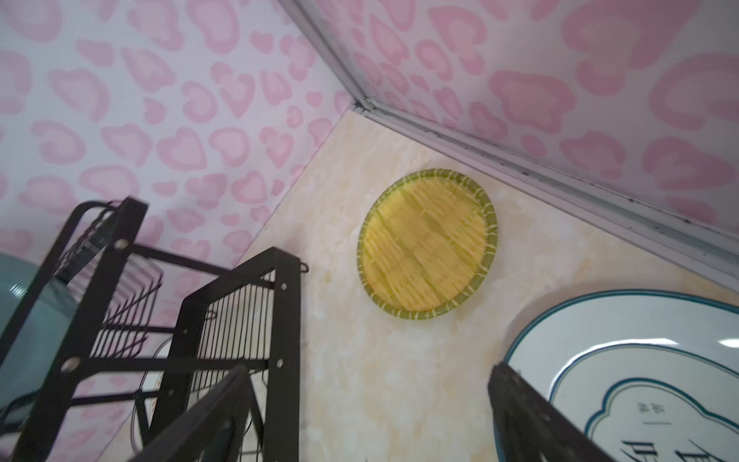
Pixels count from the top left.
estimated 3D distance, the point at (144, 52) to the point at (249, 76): 0.144 metres
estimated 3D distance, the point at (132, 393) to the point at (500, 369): 0.554 metres
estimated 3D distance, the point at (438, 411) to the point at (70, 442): 0.909 metres
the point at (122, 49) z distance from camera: 0.366 metres
